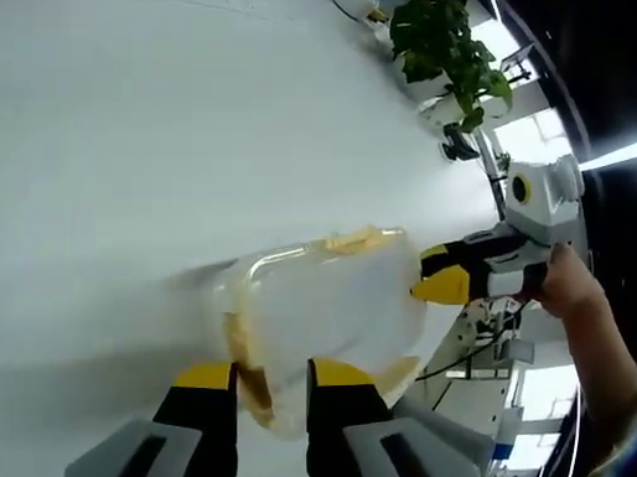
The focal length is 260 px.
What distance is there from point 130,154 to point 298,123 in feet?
0.591

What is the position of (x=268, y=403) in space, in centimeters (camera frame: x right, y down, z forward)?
(-2.2, 7.9, 10.6)

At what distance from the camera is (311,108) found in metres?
0.294

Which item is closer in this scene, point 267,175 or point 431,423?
point 267,175

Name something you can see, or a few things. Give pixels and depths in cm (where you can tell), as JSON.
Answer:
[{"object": "potted plant", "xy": [446, 45], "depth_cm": 40.2}, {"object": "yellow latch", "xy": [254, 388], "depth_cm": 10.7}, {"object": "clear plastic food container", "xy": [322, 299]}, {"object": "white tabletop", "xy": [81, 125], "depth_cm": 11.7}]

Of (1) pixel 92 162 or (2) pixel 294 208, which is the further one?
(2) pixel 294 208

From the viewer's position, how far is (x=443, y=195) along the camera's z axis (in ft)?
1.864

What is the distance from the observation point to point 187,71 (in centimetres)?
18.6

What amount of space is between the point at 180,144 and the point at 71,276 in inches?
5.01

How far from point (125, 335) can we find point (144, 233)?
0.227 ft

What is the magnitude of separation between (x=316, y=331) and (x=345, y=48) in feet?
1.637

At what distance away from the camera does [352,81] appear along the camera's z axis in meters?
0.391

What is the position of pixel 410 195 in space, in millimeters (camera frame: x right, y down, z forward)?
(160, -73, 428)

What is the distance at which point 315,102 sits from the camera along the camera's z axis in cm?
30.2

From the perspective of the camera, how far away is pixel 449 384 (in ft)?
7.744

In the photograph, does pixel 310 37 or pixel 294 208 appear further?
pixel 310 37

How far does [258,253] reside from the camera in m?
0.205

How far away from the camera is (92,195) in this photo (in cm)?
12.3
